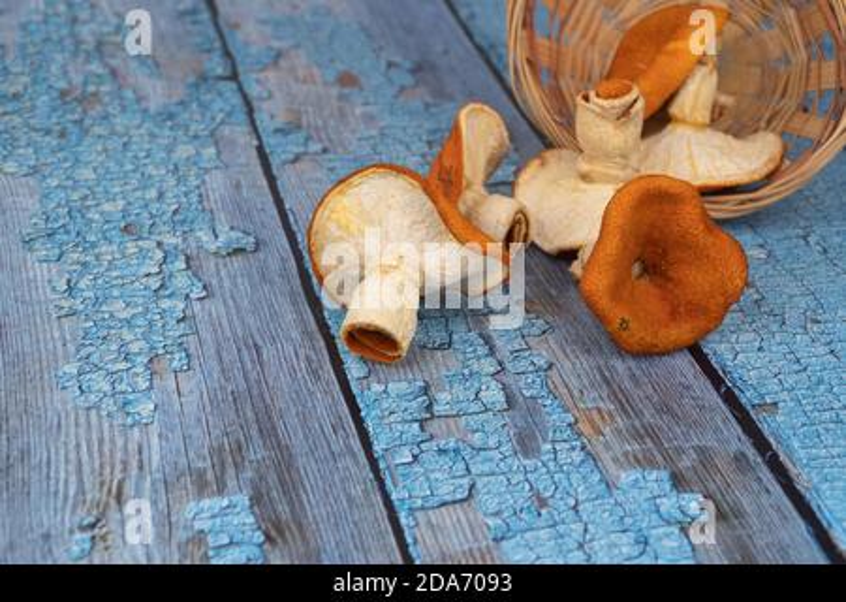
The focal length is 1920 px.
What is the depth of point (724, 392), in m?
0.654
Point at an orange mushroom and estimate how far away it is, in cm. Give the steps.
Location: (660, 268)
Opposite edges: (660, 175), (662, 352)
Apparent size = sqrt((662 - 660)^2 + (352 - 175)^2) = 177 px
Real size: about 6.0 cm
Depth = focal length * real size / apparent size = 1920 * 6.0 / 177 = 65.1 cm
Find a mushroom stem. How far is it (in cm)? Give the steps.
Location: (610, 136)
Opposite edges: (604, 183), (628, 83)
Apparent size = sqrt((628 - 604)^2 + (183 - 83)^2) = 103 px
Real size: about 3.7 cm
Depth = focal length * real size / apparent size = 1920 * 3.7 / 103 = 69.0 cm
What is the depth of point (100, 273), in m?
0.695
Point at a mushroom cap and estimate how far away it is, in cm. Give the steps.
Location: (390, 219)
Opposite edges: (313, 215), (506, 253)
Apparent size = sqrt((506 - 313)^2 + (253 - 215)^2) = 197 px
Real size: about 6.8 cm
Depth = focal length * real size / apparent size = 1920 * 6.8 / 197 = 66.3 cm
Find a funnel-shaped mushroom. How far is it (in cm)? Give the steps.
Location: (393, 256)
Opposite edges: (309, 241), (506, 275)
Apparent size = sqrt((506 - 309)^2 + (275 - 241)^2) = 200 px
Real size: about 6.9 cm
Depth = focal length * real size / apparent size = 1920 * 6.9 / 200 = 66.2 cm
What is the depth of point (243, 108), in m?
0.809
